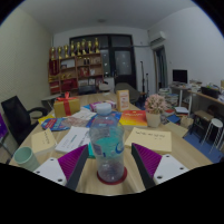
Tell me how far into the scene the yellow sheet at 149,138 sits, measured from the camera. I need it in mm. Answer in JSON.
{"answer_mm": 371}

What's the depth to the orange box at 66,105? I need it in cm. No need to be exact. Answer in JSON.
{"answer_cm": 67}

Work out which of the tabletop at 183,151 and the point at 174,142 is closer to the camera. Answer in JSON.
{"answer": "tabletop at 183,151"}

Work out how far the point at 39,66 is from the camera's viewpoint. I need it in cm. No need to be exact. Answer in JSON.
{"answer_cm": 191}

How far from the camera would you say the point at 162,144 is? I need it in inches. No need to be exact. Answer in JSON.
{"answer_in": 13}

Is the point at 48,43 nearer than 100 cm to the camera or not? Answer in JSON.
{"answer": false}

